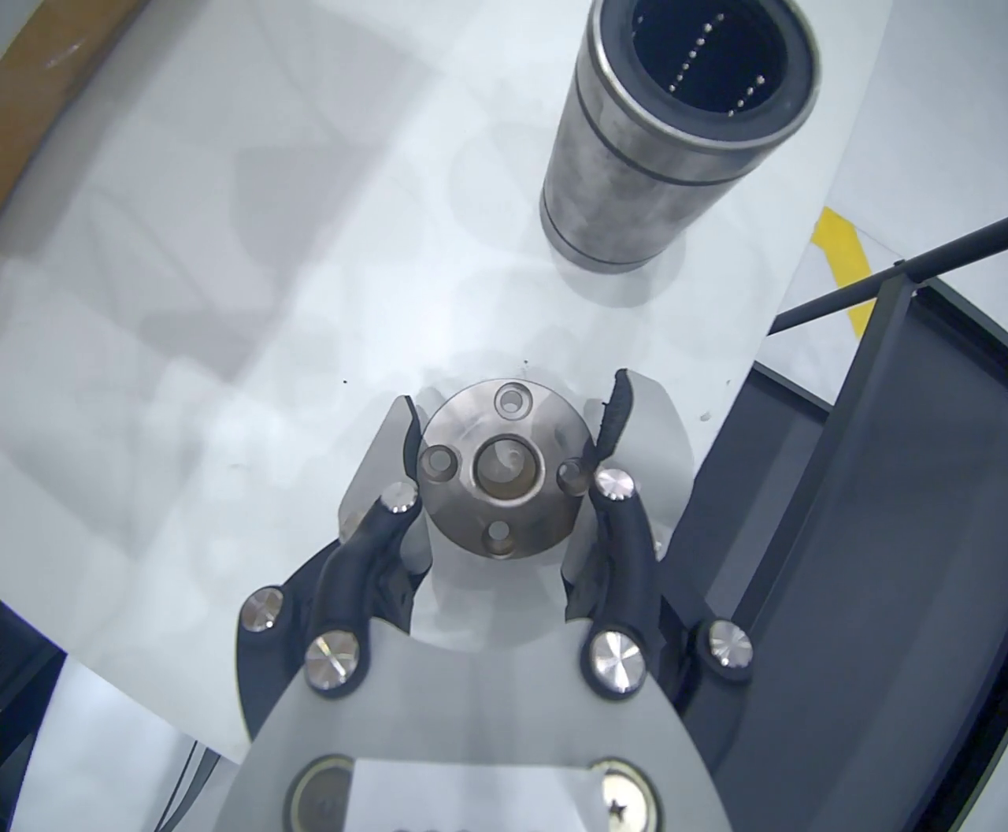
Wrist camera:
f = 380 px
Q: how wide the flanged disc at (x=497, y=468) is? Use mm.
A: roughly 48 millimetres
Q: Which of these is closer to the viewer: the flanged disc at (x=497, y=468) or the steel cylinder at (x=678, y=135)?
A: the steel cylinder
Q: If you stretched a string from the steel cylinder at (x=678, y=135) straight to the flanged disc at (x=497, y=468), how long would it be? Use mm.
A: roughly 91 millimetres
